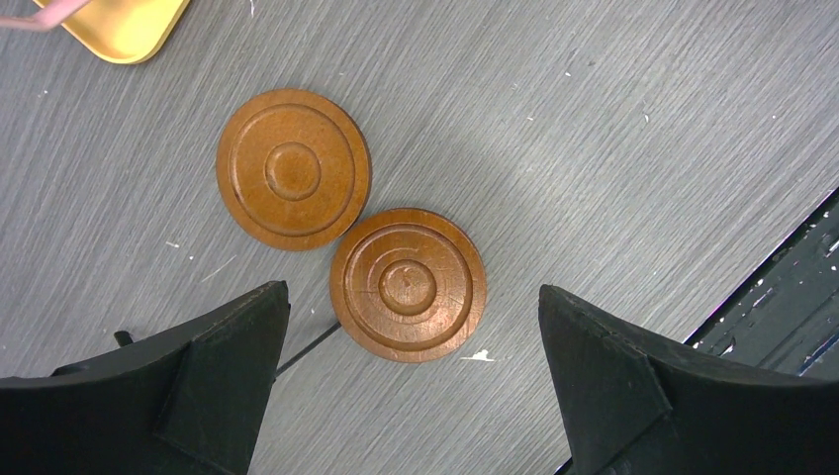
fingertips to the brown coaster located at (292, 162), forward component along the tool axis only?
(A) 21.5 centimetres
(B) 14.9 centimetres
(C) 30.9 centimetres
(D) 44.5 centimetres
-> (B) 14.9 centimetres
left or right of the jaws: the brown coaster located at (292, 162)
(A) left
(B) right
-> (A) left
